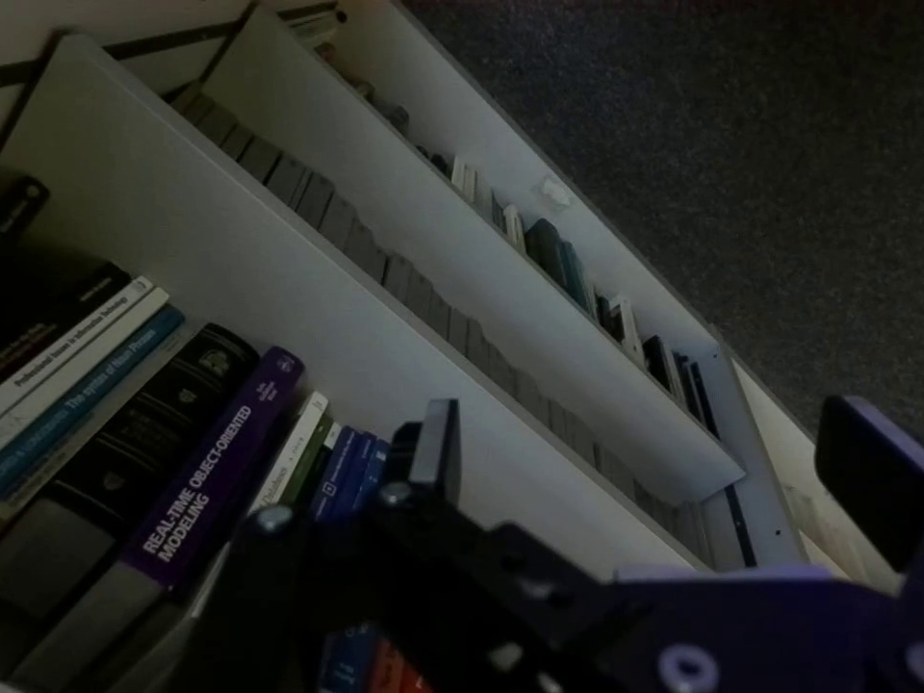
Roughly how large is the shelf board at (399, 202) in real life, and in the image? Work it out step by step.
Physical size ≈ 95.6 cm
Opposite edges: (231, 45), (711, 493)
Size in the image = √((711 - 231)² + (493 - 45)²) = 657 px
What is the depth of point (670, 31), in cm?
117.0
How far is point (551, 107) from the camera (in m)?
1.252
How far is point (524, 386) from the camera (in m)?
0.981
